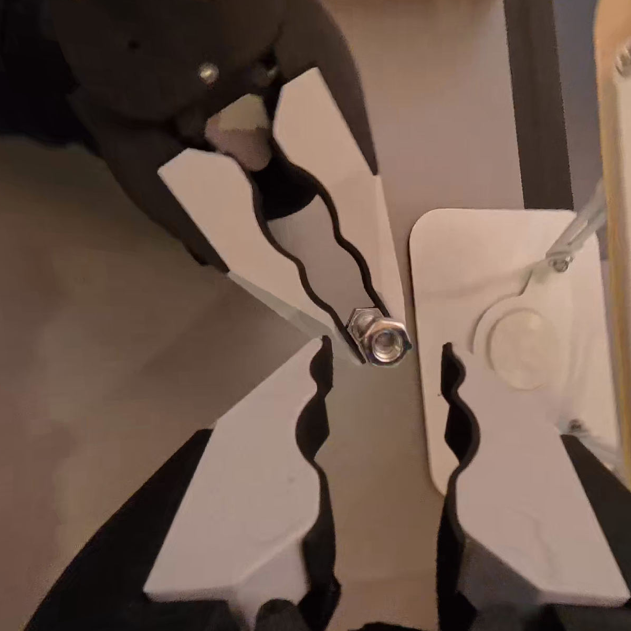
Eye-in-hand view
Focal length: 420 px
how much further is point <492, 65> than point <280, 82> from the cam
Give it in centimeters. Digits only.
19.1
Can you tell how far point <546, 77> is from the camera? Give it in centimeters. Digits only.
36.8
Say how far point <280, 82> is from point <462, 609>. Give it in centimeters. Digits only.
33.8
How far does point <252, 547> lie from the point of view of this shot? Give it in centimeters. Digits only.
6.6
Taking depth into account, what's the distance between point <252, 547> and point <546, 77>? Give it in centimeters. Digits only.
43.6
Depth estimate for point <462, 609>, please. Give it in centimeters. Digits only.
27.0
